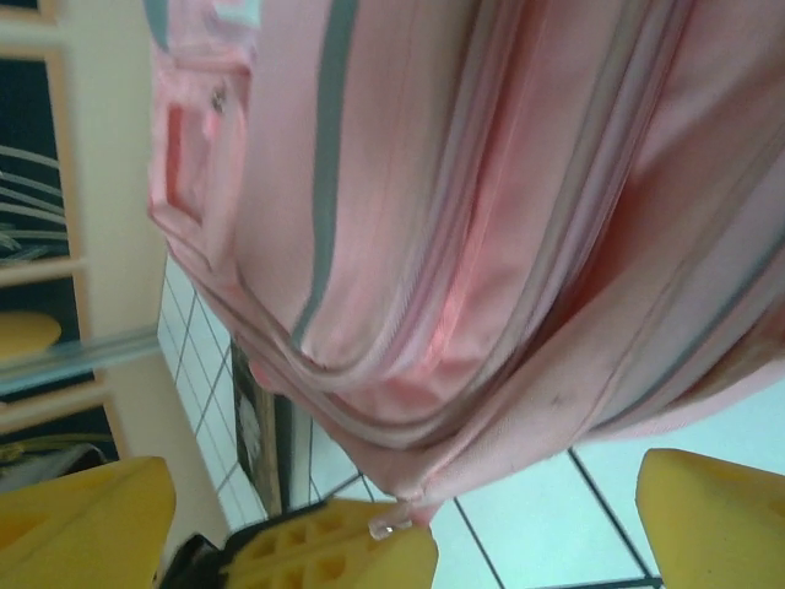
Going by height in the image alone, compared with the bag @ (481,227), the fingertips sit lower.
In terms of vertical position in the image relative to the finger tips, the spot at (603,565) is further down.
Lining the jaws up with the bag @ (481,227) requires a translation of 25 millimeters right and 27 millimeters up.
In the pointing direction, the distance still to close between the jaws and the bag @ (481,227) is 72 millimeters.
